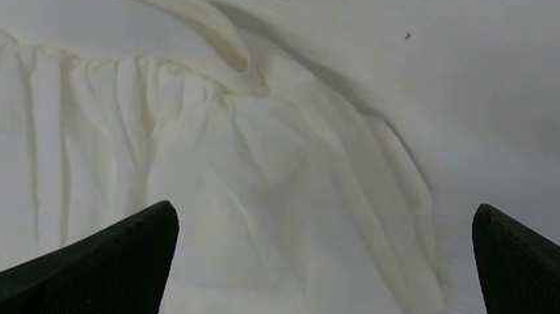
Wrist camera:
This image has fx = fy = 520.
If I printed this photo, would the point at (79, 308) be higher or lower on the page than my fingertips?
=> The point at (79, 308) is lower in the photo.
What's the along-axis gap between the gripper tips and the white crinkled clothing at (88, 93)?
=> Roughly 7.9cm ahead of the tips.
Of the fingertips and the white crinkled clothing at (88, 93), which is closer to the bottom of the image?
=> The fingertips are closer to the bottom edge than the white crinkled clothing at (88, 93).
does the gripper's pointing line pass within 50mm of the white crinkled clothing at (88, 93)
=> no
